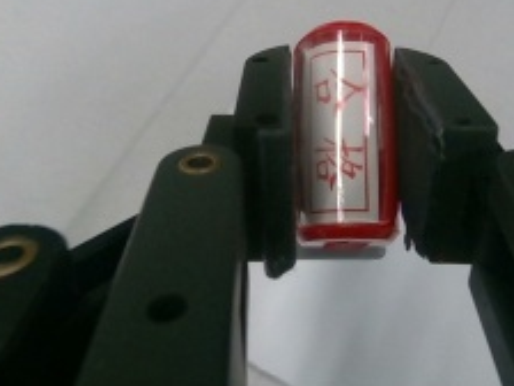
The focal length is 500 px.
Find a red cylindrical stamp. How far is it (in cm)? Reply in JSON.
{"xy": [343, 53], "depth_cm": 10.8}
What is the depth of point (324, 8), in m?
0.242
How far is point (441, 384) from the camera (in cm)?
16.9
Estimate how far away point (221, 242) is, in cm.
6.3
